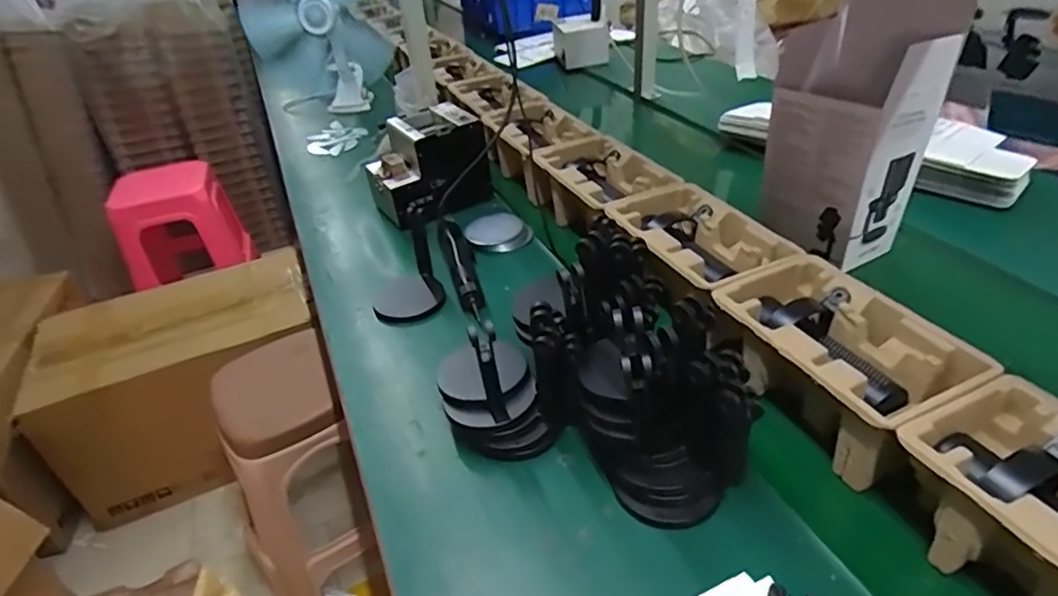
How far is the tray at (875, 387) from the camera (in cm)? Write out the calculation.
Opposite edges: (724, 285), (901, 466)
Physical size ≈ 26.5 cm
Apparent size = √((901 − 724)² + (466 − 285)²) = 253 px
Focal length ≈ 610 px
Distance = focal length × physical size ÷ apparent size = 610 × 26.5 ÷ 253 = 63.9 cm
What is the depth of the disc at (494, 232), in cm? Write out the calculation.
Opposite edges: (468, 241), (529, 227)
Physical size ≈ 10.2 cm
Apparent size = √((529 − 468)² + (241 − 227)²) = 63 px
Distance = focal length × physical size ÷ apparent size = 610 × 10.2 ÷ 63 = 98.8 cm
